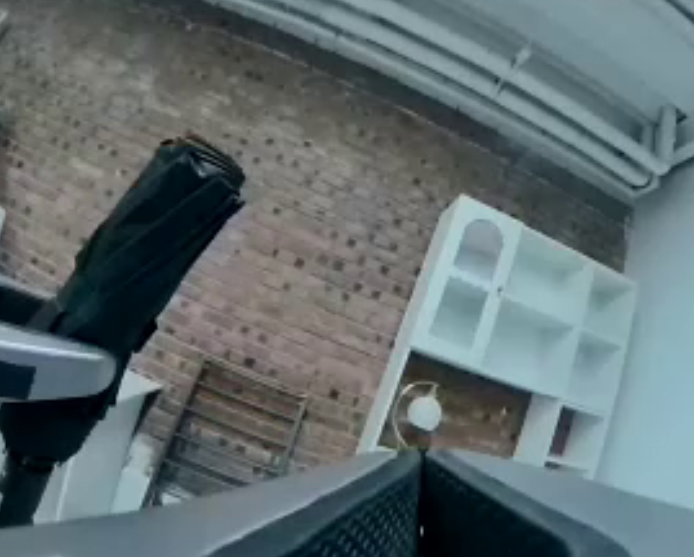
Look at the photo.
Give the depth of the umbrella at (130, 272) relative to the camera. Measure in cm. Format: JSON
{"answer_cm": 22.8}
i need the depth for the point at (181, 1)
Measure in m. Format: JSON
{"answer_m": 1.803}
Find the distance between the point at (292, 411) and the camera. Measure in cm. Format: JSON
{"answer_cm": 158.9}
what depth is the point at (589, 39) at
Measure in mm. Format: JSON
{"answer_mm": 1413}
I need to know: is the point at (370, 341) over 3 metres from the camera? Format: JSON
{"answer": false}
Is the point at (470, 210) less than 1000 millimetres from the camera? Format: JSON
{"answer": false}
